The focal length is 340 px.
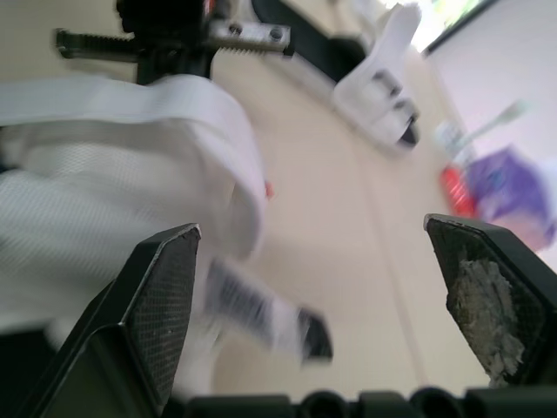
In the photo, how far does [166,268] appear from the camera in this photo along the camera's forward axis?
3.02 inches

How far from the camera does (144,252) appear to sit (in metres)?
0.075

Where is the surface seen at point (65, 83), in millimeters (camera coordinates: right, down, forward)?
(-75, -44, 119)

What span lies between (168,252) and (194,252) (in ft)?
0.063

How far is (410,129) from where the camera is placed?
1.492 ft

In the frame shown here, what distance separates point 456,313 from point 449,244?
17 mm

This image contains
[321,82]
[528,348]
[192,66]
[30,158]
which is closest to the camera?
[528,348]

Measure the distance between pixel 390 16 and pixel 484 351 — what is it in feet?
1.351

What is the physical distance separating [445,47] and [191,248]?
95.6 centimetres

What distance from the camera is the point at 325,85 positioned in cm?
33.7

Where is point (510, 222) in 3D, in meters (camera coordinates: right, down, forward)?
(0.275, 0.015, 0.403)

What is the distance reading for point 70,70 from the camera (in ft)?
0.617

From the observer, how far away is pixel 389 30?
392 mm

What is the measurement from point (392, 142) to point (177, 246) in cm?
37.3

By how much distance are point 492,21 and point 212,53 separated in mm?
865

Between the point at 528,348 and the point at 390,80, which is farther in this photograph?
the point at 390,80

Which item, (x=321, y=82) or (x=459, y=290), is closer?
(x=459, y=290)

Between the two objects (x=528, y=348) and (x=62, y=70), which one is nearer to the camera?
(x=528, y=348)

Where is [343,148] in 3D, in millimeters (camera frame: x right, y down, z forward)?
(68, -65, 361)

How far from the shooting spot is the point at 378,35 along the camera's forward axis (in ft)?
1.282

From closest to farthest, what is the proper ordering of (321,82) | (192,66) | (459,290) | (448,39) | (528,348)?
(528,348)
(459,290)
(192,66)
(321,82)
(448,39)

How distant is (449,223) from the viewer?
0.295 ft

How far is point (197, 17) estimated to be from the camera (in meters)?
0.162
